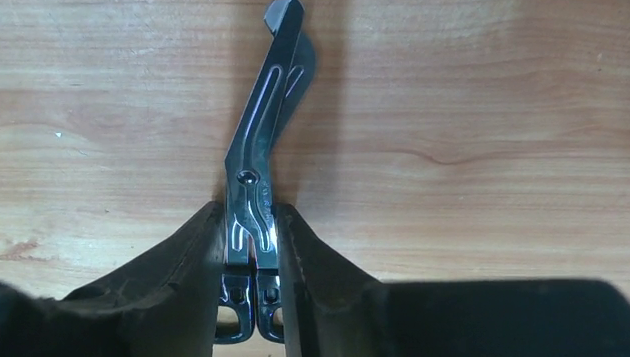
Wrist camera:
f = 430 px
- the point at (205, 108) depth value (cm): 12.4
- further back: the point at (214, 131) or the point at (479, 221): point at (479, 221)
- viewer distance to the point at (154, 54) (cm): 11.3
